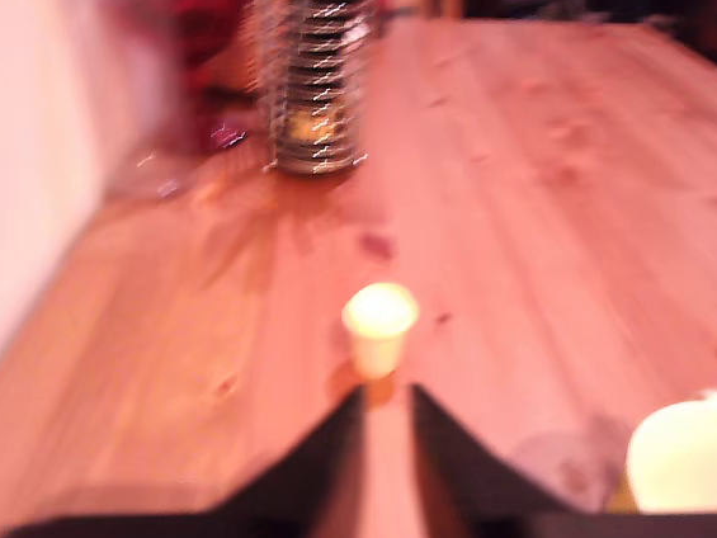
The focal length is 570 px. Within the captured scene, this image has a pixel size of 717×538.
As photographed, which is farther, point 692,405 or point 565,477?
point 565,477

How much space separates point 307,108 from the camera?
0.473 metres

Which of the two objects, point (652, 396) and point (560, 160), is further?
point (560, 160)

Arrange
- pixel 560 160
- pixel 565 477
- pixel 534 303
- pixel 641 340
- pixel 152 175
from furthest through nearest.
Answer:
pixel 560 160 → pixel 152 175 → pixel 534 303 → pixel 641 340 → pixel 565 477

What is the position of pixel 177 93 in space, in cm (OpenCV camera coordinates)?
(-16.6, -16.1, 53.1)

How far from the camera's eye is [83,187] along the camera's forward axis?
441mm

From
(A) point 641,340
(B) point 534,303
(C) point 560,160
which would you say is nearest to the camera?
(A) point 641,340

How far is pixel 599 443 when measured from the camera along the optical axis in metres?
0.290

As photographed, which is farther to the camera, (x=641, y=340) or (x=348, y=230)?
(x=348, y=230)

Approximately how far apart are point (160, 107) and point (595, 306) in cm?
40.9

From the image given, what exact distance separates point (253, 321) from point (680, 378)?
254mm

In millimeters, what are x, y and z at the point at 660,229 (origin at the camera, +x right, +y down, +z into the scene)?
(243, -32, 462)

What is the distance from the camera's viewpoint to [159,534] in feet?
0.180

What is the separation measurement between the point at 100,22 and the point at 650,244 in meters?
0.462

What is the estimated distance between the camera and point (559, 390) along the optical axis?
318mm

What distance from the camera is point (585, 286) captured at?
39.7cm

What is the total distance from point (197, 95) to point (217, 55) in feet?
0.324

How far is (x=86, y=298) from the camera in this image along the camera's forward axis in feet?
1.214

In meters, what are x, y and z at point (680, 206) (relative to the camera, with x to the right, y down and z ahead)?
(0.277, -0.054, 0.494)

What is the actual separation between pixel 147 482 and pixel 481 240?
0.288 metres

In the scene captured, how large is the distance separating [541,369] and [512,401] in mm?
33

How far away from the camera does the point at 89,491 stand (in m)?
0.260

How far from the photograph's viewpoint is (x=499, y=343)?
0.348 m
